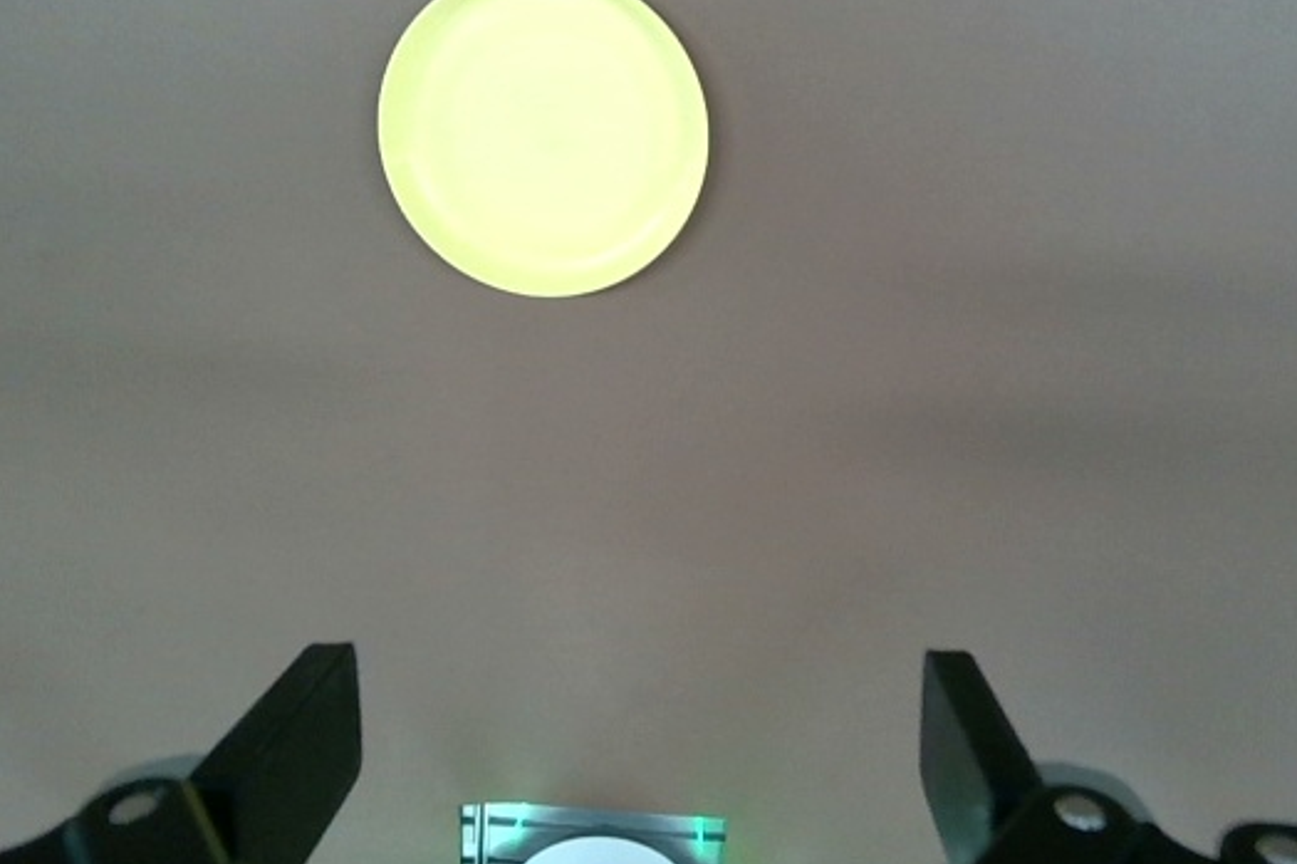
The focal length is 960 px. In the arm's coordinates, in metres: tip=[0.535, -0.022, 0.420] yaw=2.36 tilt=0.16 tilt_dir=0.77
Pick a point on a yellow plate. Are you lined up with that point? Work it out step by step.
Yellow plate: at (543, 129)
Spot straight below the gripper: (689, 230)
Offset right in the image ≈ -0.082 m
Offset up in the image ≈ 0.060 m
Image right, in the arm's axes = (cos(yaw), sin(yaw)) = (cos(2.36), sin(2.36)) = (-0.710, 0.704)
Image up, in the arm's axes = (-sin(yaw), cos(yaw)) = (-0.704, -0.710)
Move = offset right · image right + offset up · image up = -0.082 · (-0.710, 0.704) + 0.060 · (-0.704, -0.710) = (0.016, -0.100) m
New position = tip + move = (0.535, -0.022) + (0.016, -0.100) = (0.551, -0.122) m
Distance to move = √(0.016² + (-0.100)²) = 0.101 m
Lined up (within 0.02 m)? 0.101 ≥ 0.02, so no
